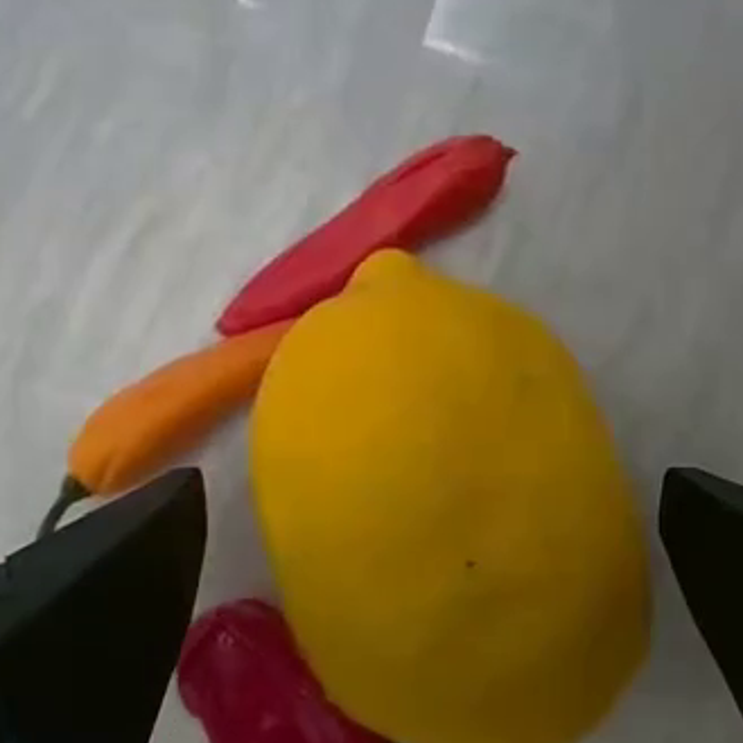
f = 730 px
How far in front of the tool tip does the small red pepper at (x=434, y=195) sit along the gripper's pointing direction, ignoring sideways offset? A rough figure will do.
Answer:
Around 1 in
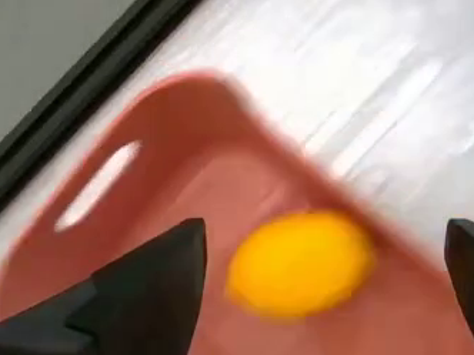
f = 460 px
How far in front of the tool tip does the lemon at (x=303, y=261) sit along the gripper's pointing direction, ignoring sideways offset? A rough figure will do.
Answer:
Around 3 in
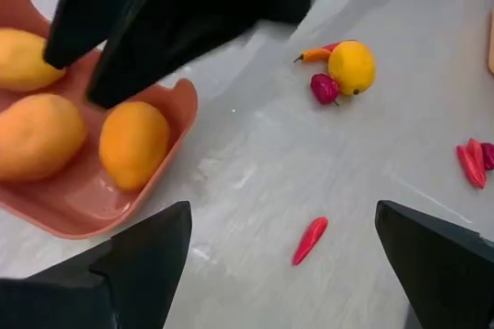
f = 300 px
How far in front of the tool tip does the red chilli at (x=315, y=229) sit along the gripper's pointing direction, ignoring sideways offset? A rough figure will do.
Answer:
Around 6 in
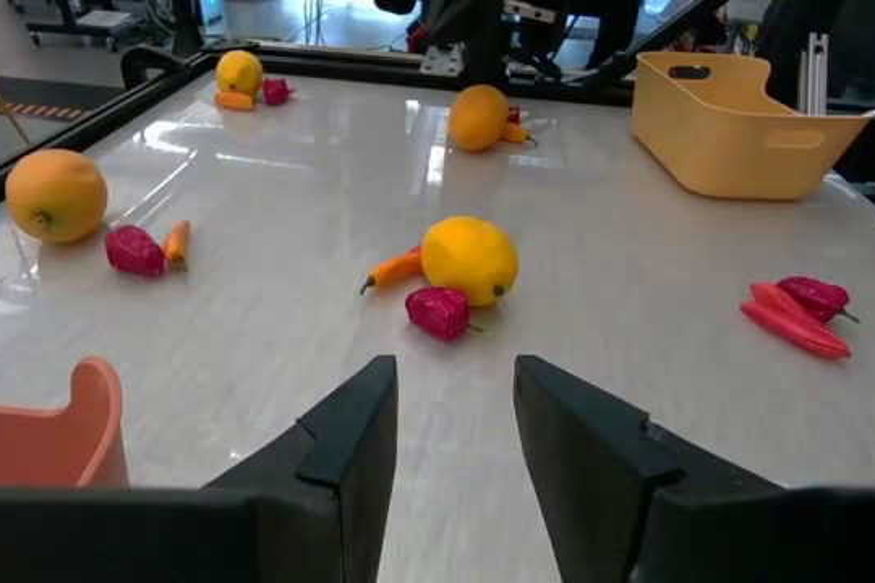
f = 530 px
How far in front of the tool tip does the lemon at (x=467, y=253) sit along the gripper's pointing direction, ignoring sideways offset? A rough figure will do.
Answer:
Around 8 in
